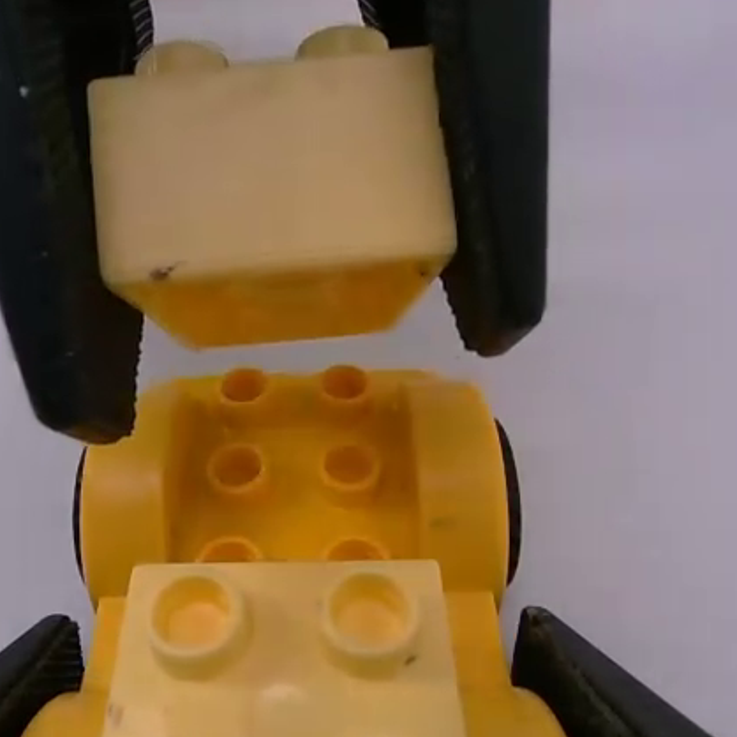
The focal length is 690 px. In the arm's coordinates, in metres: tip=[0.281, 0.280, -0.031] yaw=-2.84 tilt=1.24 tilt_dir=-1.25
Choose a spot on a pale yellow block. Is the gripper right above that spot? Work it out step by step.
Pale yellow block: pixel (279, 697)
Spot straight below the gripper: (294, 651)
Error right in the image ≈ 0.001 m
Error up in the image ≈ -0.018 m
Image right, in the arm's axes = (cos(yaw), sin(yaw)) = (cos(-2.84), sin(-2.84)) = (-0.955, -0.297)
Image up, in the arm's axes = (-sin(yaw), cos(yaw)) = (0.297, -0.955)
Move = error right × image right + error up × image up = 0.001 × (-0.955, -0.297) + (-0.018) × (0.297, -0.955) = (-0.006, 0.017) m
Target = tip + move = (0.281, 0.280) + (-0.006, 0.017) = (0.275, 0.297) m
Distance to move = √((-0.006)² + 0.017²) = 0.018 m
Lined up (within 0.02 m)? 0.018 < 0.02, so yes
